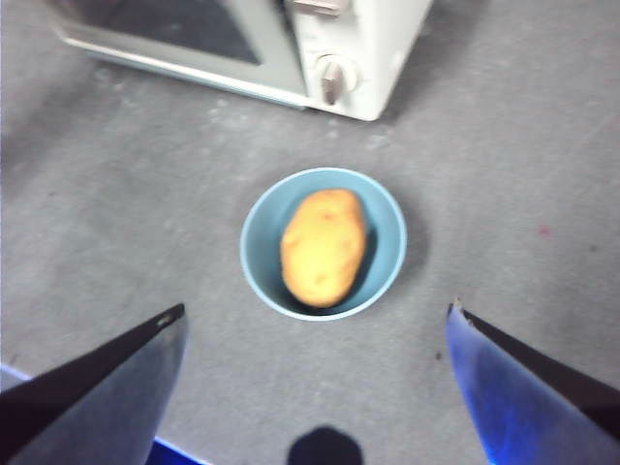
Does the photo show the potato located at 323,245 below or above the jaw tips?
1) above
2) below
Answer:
1
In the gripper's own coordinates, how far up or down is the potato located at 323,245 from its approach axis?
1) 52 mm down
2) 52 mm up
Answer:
1
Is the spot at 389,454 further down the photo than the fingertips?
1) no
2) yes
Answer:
2
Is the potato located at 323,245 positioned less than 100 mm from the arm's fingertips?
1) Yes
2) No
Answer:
2
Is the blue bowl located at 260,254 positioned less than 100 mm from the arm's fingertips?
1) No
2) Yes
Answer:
1
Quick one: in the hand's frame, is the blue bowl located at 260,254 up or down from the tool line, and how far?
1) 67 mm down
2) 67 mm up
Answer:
1
